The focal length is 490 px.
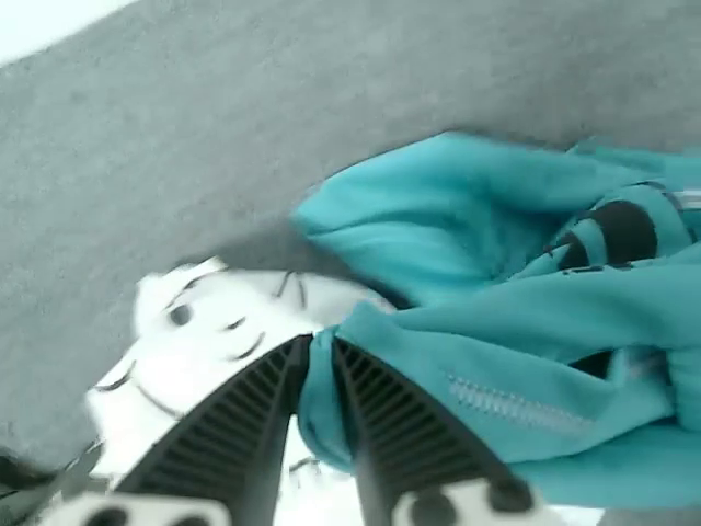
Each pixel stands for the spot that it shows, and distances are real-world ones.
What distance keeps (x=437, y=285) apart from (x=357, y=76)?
145 mm

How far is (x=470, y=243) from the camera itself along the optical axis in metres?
0.269

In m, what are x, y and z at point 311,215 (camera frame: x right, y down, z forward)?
(-0.023, -0.030, 0.303)

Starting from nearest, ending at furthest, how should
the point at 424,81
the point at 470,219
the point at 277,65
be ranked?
the point at 470,219 → the point at 424,81 → the point at 277,65

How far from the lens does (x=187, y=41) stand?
0.357m

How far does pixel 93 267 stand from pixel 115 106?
0.396ft

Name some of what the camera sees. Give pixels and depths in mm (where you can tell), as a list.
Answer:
- white shirt [203, 341]: 210 mm
- teal shirt [526, 330]

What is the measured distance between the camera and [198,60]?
13.84 inches

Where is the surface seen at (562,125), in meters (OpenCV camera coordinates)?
(0.117, -0.076, 0.271)

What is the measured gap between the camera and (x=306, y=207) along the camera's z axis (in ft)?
1.010

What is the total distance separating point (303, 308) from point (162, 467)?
0.167m

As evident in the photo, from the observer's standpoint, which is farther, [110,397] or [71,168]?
[71,168]

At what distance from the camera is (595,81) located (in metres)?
0.269

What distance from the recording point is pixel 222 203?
0.331m

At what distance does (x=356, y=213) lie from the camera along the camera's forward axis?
28.8 cm

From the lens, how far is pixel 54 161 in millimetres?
382

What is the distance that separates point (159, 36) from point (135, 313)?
0.203m

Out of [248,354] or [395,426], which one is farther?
[248,354]
